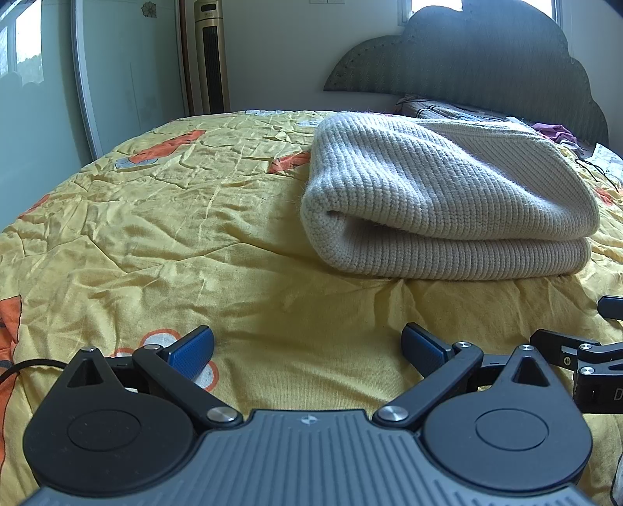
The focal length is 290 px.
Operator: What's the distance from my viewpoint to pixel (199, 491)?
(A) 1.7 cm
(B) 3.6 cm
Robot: B
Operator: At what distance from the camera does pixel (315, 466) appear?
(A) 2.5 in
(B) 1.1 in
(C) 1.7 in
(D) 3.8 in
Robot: C
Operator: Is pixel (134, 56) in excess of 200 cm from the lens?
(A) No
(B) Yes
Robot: A
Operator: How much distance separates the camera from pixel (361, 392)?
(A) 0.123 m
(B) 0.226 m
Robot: A
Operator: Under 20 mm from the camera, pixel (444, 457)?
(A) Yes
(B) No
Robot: B
